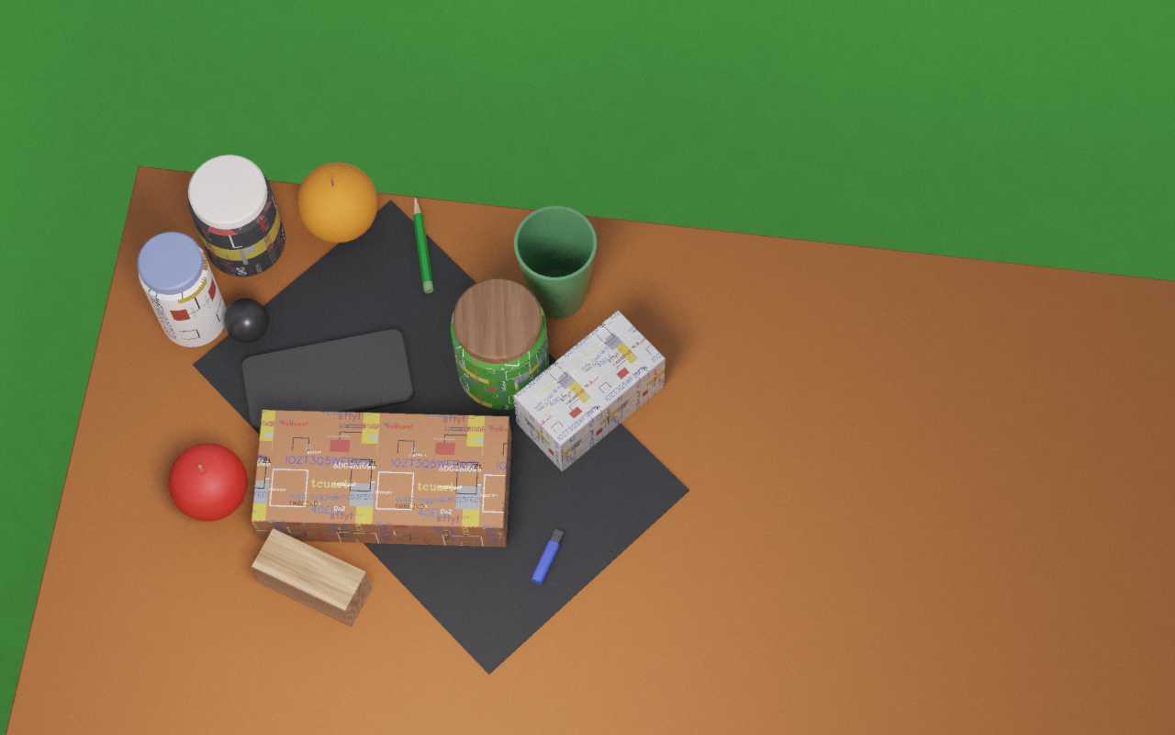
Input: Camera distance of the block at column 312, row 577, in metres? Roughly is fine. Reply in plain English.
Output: The image puts the block at column 312, row 577 at a depth of 2.0 meters.
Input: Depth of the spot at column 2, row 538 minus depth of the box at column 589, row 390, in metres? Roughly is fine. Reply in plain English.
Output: The spot at column 2, row 538 sits deeper in the scene than the box at column 589, row 390, by 0.7 meters.
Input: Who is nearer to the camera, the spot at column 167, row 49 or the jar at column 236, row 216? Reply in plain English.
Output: Of the spot at column 167, row 49 and the jar at column 236, row 216, nearest the camera position is the jar at column 236, row 216.
